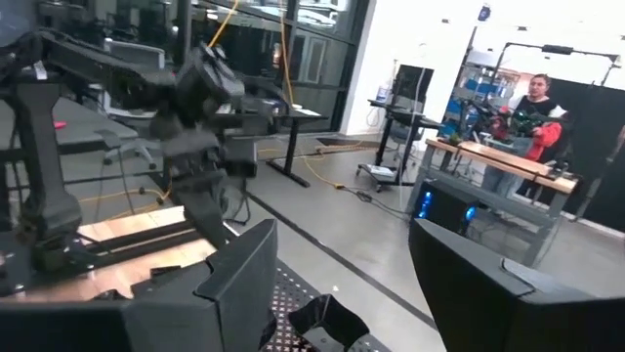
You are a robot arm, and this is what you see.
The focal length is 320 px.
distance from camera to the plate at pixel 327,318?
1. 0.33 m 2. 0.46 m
2.
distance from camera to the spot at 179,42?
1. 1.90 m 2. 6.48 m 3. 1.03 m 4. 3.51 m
4.
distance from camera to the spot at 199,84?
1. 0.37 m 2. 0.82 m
1.
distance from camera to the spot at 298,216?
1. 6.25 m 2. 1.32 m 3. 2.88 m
3.
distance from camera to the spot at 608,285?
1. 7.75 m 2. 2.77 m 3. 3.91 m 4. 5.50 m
2.
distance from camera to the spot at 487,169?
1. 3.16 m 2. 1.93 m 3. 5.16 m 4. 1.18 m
1.
